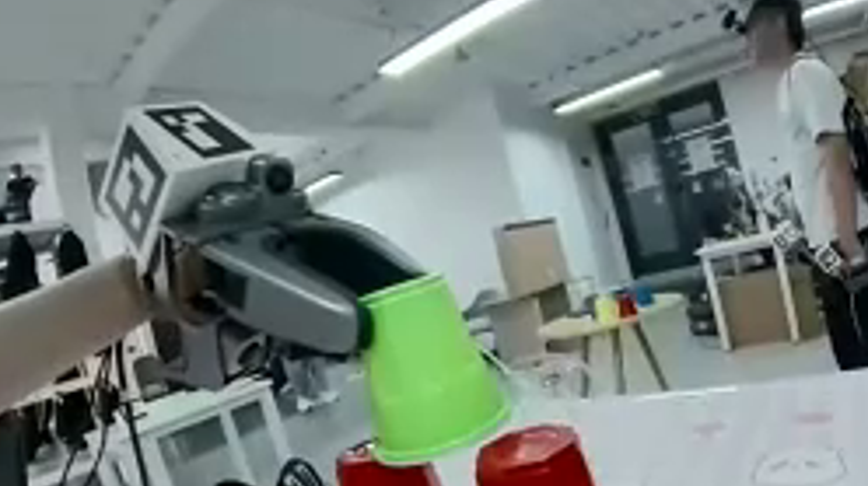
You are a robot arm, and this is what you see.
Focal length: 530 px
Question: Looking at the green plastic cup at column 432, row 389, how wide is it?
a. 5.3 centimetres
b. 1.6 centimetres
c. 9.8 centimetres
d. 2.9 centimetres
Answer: a

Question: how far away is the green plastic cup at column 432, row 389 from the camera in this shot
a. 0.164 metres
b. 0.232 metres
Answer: b

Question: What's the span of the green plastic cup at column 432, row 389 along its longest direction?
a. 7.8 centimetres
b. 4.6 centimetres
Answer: a

